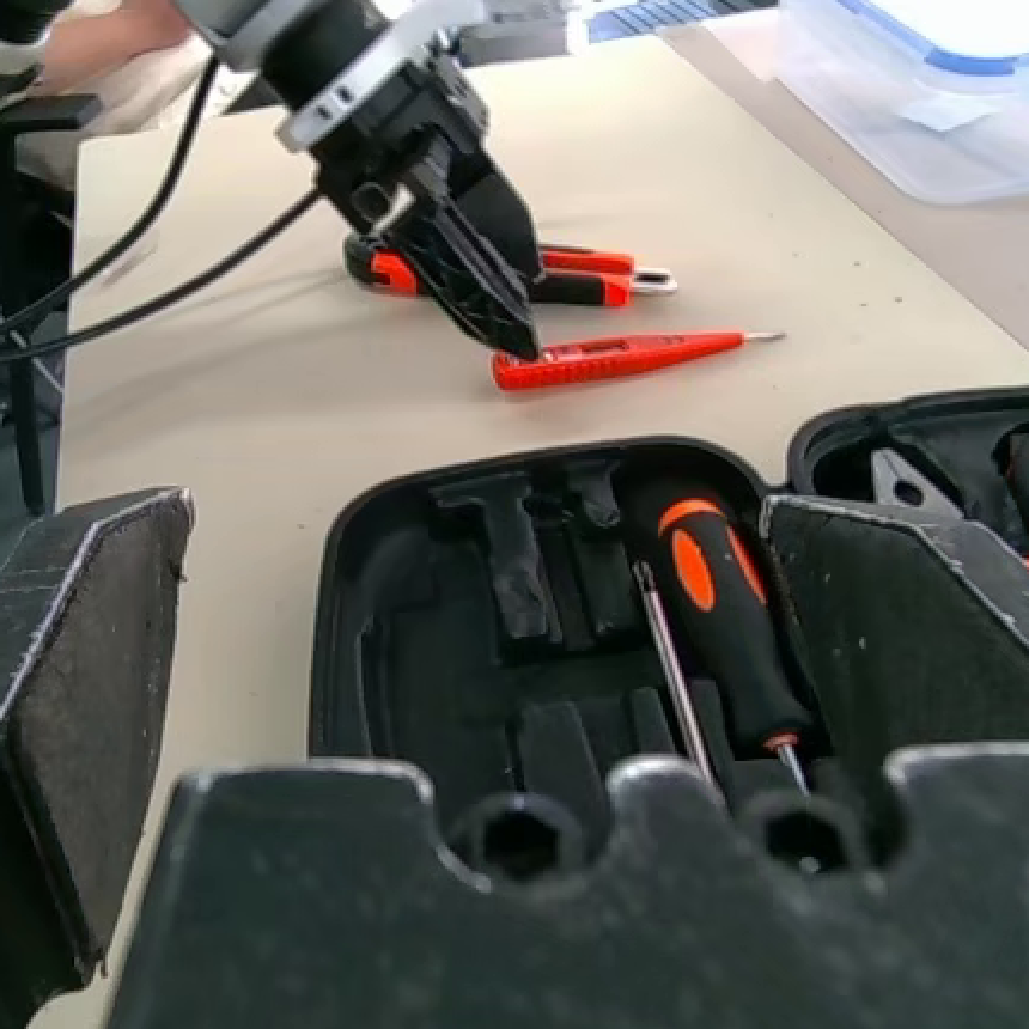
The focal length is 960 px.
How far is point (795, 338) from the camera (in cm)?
39.5
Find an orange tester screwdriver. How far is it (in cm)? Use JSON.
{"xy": [601, 360], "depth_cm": 38.2}
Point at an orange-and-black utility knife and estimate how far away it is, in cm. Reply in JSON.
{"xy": [580, 276], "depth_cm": 42.1}
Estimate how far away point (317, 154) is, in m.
0.321
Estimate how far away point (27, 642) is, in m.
0.062
